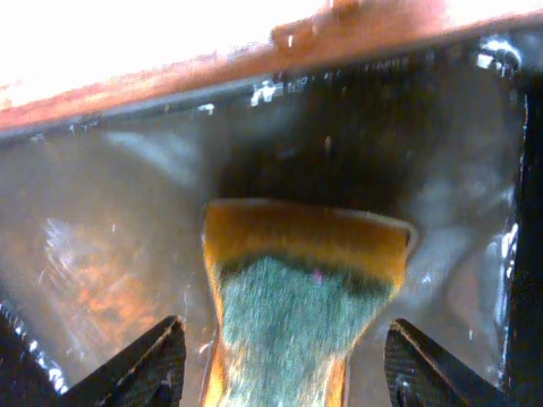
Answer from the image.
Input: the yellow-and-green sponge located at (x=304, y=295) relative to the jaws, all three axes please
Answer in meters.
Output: Head 0.005 m to the right, 0.013 m up and 0.001 m forward.
